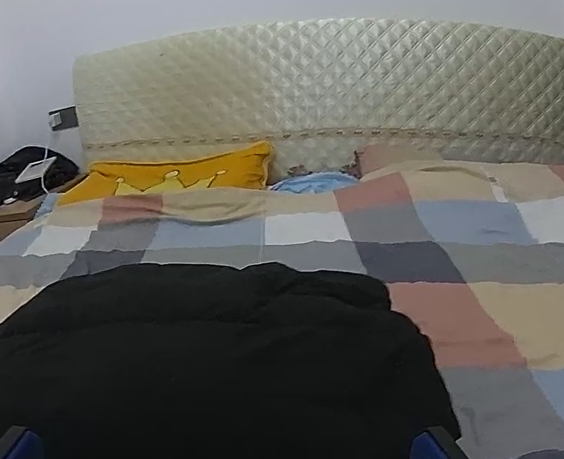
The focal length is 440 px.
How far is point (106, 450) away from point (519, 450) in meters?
0.431

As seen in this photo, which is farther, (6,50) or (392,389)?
(6,50)

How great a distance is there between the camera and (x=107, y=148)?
57.80 inches

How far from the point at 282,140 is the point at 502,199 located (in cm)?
69.4

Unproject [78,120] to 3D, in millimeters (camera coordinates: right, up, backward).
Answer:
(-730, 428, -1462)

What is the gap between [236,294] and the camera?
1.519ft

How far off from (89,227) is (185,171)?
0.341 metres

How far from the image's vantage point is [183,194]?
3.648ft

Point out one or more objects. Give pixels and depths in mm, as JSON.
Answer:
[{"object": "quilt", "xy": [549, 317], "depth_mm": 626}, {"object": "cream quilted headboard", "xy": [331, 85], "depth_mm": 1305}, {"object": "yellow pillow", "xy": [173, 176], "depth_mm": 1238}, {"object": "black garment", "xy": [196, 381], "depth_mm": 354}]

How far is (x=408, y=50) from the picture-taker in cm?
122.4

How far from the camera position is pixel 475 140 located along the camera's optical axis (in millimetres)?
1268

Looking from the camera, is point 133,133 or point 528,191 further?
point 133,133

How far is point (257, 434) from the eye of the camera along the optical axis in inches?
12.77

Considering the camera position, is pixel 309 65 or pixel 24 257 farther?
pixel 309 65

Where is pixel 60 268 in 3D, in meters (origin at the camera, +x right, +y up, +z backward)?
(-0.490, -0.075, -0.880)

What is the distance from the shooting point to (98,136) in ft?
4.794

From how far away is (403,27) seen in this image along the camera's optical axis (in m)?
1.205

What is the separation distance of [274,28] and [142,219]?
28.44 inches
